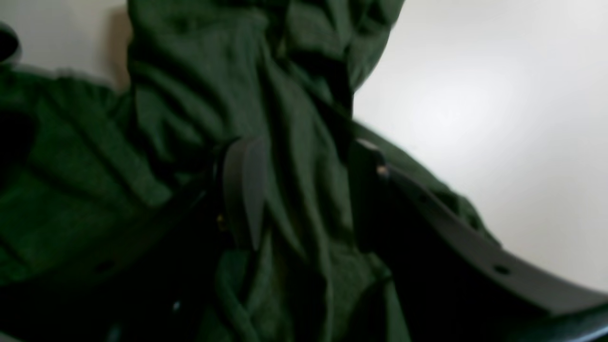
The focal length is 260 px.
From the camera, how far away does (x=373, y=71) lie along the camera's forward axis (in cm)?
20.9

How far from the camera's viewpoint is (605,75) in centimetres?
23.7

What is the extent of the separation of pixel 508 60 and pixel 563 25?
73 millimetres

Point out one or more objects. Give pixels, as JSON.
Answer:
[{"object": "t-shirt", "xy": [199, 95]}]

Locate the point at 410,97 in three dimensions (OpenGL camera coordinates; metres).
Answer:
(0.086, 0.060, -0.210)

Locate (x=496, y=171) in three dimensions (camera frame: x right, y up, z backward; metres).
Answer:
(0.157, 0.000, -0.213)

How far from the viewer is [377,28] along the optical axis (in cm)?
20.3

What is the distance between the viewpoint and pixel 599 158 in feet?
0.745

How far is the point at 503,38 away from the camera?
0.228 meters

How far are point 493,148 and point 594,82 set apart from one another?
0.129 m

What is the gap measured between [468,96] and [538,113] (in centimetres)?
6.8

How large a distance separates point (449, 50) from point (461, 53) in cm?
1.1

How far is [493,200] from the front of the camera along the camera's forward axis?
0.210 meters

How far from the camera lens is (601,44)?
240 mm

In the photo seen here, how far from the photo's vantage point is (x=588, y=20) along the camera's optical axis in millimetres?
241
